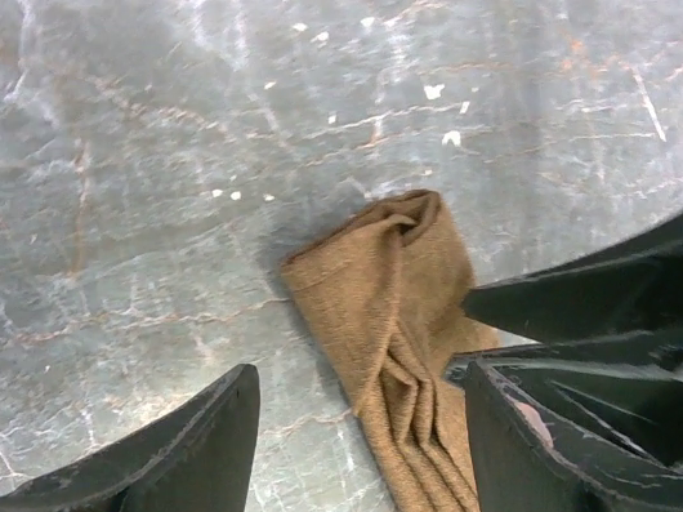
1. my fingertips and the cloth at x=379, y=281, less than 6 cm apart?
no
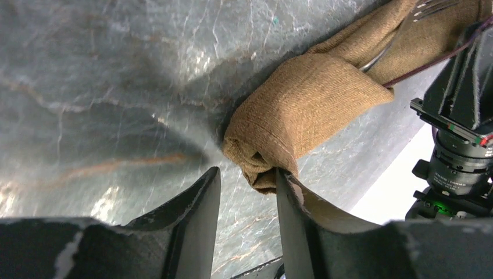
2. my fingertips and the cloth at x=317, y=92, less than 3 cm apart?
no
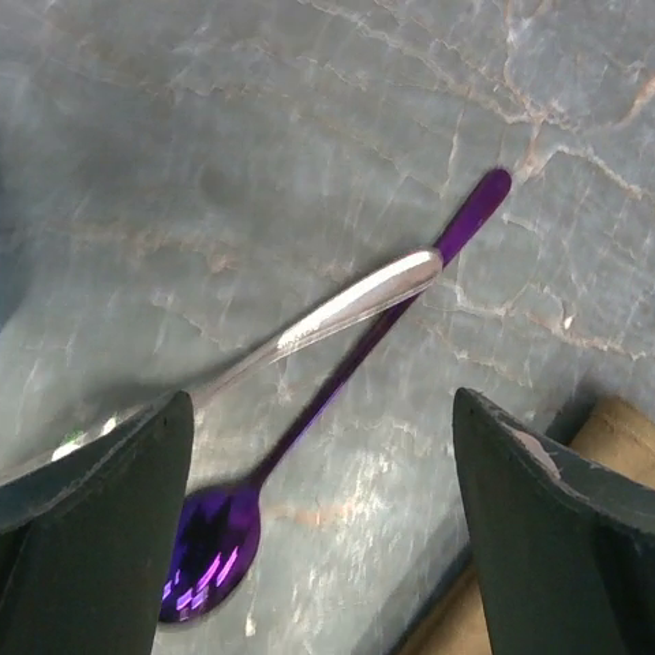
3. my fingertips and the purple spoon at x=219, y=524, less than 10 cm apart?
yes
